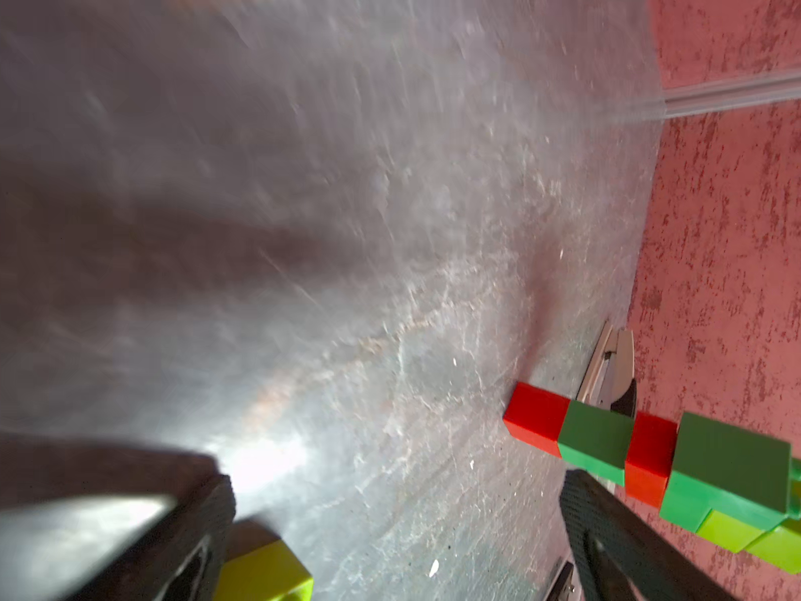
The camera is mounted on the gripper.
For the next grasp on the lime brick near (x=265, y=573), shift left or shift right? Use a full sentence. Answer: The lime brick near (x=265, y=573) lies to the gripper's left.
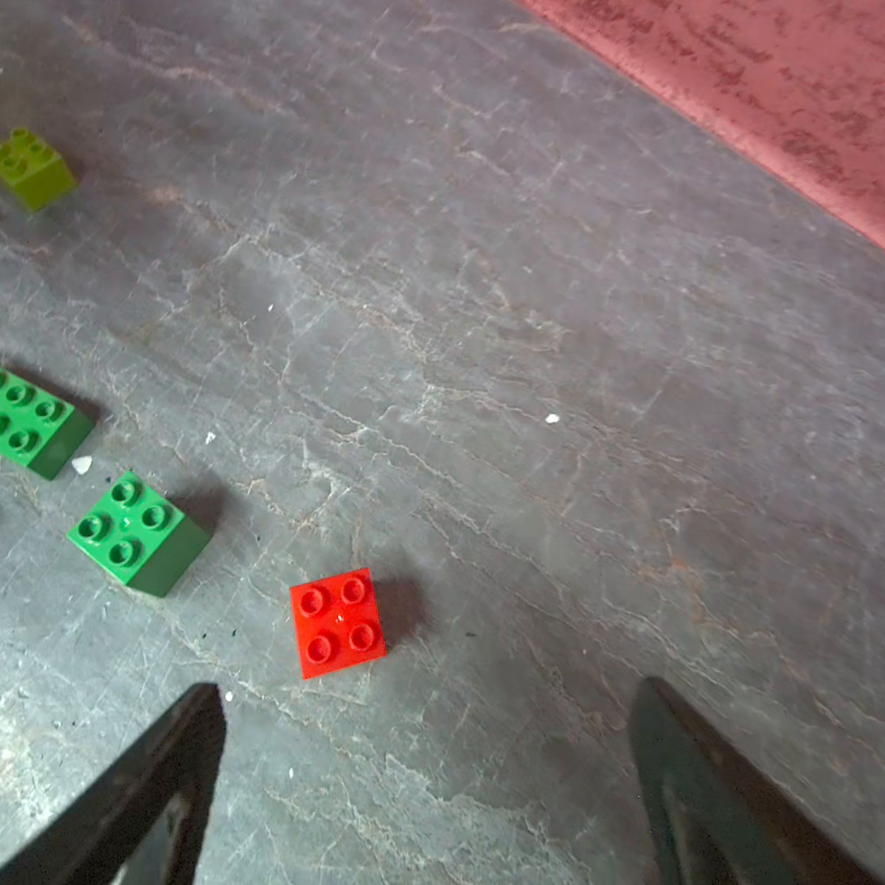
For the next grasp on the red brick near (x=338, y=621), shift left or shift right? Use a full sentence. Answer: The red brick near (x=338, y=621) lies to the gripper's left.
